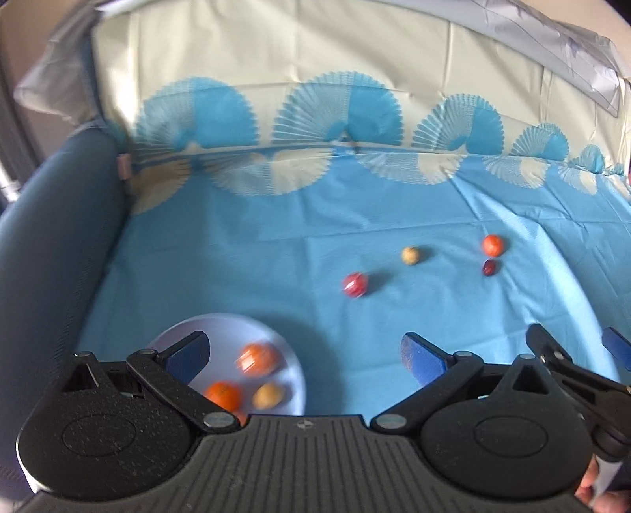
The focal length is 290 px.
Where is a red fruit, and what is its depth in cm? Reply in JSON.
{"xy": [355, 283], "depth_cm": 37.1}
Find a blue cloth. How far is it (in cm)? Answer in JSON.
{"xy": [272, 259], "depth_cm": 42.6}
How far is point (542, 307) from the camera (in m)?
0.346
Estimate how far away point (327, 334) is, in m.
0.352
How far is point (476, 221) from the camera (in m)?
0.464
